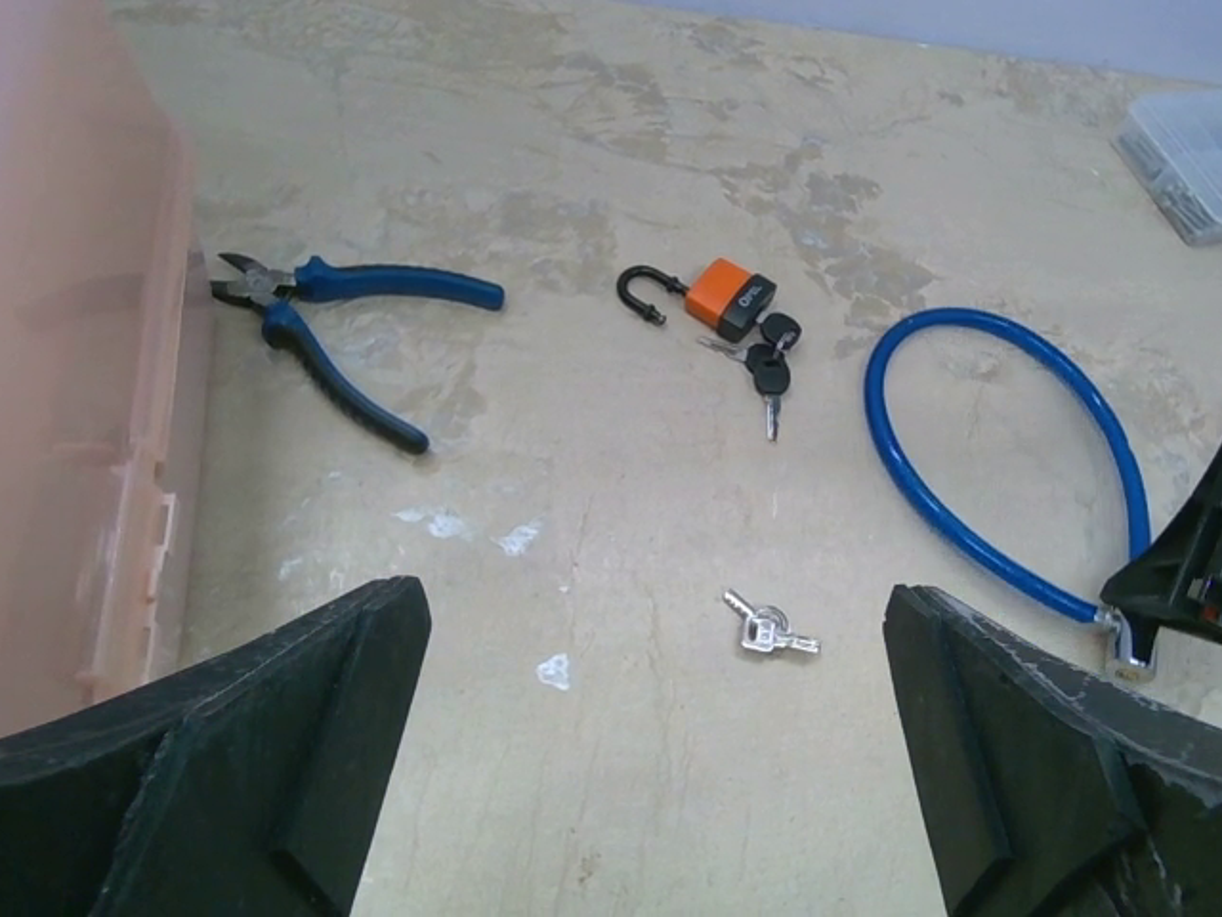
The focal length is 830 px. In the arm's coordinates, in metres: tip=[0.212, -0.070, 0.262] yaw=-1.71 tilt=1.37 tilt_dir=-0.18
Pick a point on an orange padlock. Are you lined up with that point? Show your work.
Orange padlock: at (730, 297)
Going straight down, the gripper lands at: (549, 801)
Error right in the picture ≈ 0.079 m
Error up in the picture ≈ 0.283 m
Picture right, in the arm's axes = (cos(yaw), sin(yaw)) = (cos(-1.71), sin(-1.71)) = (-0.139, -0.990)
Picture up, in the arm's axes = (-sin(yaw), cos(yaw)) = (0.990, -0.139)
Move = error right * picture right + error up * picture up = 0.079 * (-0.139, -0.990) + 0.283 * (0.990, -0.139) = (0.269, -0.118) m
New position = tip + move = (0.212, -0.070) + (0.269, -0.118) = (0.481, -0.188) m
Length of the move = sqrt(0.269^2 + (-0.118)^2) = 0.294 m
Lined up (within 0.02 m)? 0.294 >= 0.02, so no
